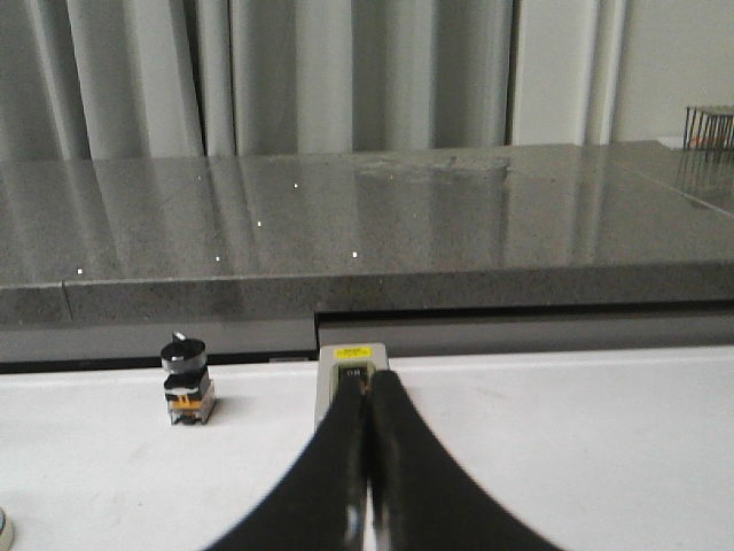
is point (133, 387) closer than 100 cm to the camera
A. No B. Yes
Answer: B. Yes
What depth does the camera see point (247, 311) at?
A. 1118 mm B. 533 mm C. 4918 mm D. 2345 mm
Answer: B. 533 mm
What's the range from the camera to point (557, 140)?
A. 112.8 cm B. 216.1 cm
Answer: A. 112.8 cm
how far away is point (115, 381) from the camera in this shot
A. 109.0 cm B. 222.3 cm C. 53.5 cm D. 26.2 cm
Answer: C. 53.5 cm
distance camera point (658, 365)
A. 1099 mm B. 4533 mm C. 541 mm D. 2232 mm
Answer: C. 541 mm
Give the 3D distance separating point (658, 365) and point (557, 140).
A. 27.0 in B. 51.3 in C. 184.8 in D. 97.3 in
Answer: A. 27.0 in
